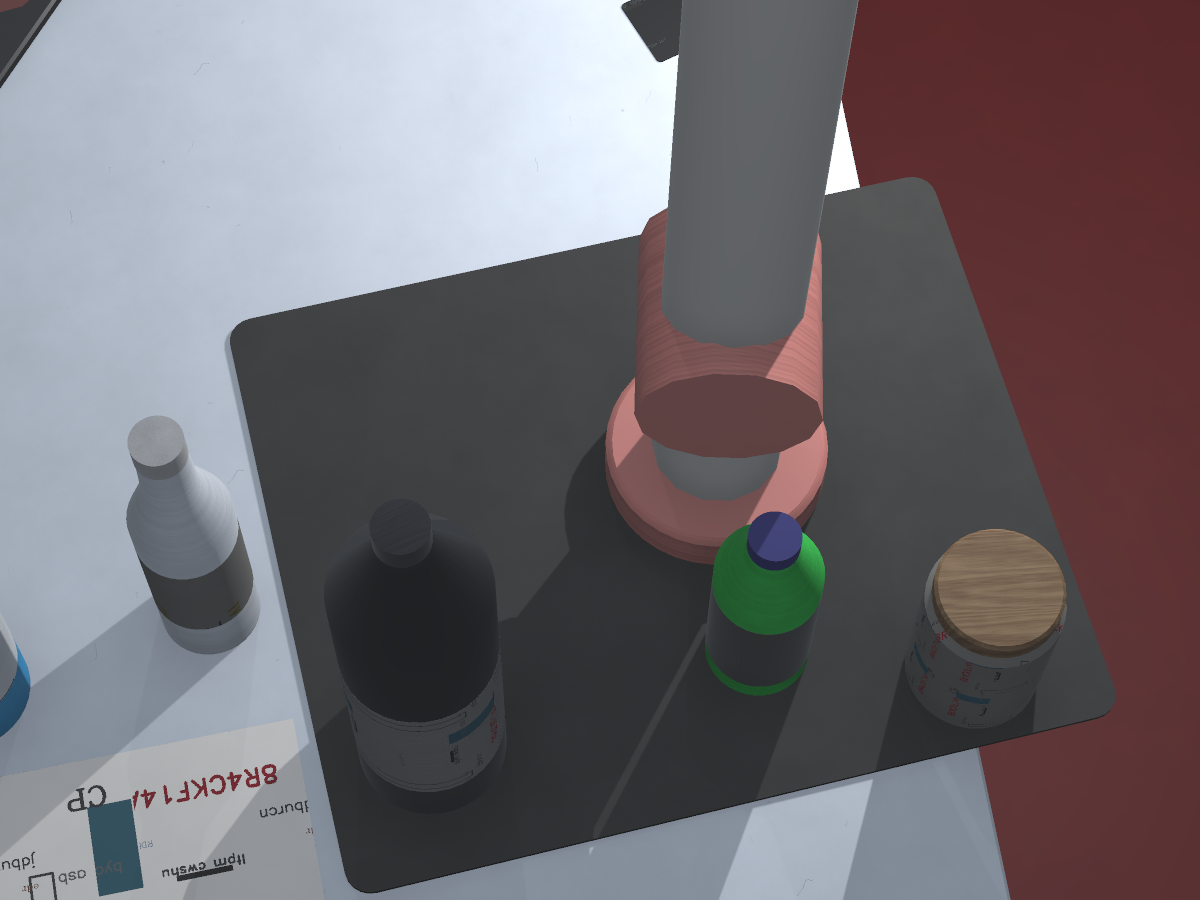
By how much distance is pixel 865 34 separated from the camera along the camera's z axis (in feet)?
8.46

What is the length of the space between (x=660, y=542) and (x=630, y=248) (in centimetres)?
21.7

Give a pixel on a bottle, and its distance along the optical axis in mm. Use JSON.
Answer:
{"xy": [189, 543], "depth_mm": 1439}

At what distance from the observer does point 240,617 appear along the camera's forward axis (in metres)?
1.55

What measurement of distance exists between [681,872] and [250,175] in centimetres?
54.9

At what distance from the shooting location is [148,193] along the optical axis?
5.622ft

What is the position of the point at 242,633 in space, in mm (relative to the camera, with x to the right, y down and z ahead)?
(-215, 110, 1566)

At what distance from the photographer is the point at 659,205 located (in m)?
1.71

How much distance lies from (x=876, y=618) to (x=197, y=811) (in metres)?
0.42

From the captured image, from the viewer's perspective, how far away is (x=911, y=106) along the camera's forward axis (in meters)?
2.54

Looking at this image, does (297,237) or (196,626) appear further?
(297,237)

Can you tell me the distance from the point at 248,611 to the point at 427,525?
320 mm

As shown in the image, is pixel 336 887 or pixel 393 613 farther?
pixel 336 887

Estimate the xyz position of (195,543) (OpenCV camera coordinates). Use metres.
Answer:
(-0.223, 0.052, 1.441)

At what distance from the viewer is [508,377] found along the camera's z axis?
1.65 meters

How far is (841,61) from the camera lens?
3.922ft

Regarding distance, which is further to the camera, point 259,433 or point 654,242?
point 259,433

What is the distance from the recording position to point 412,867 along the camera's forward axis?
1.51 metres
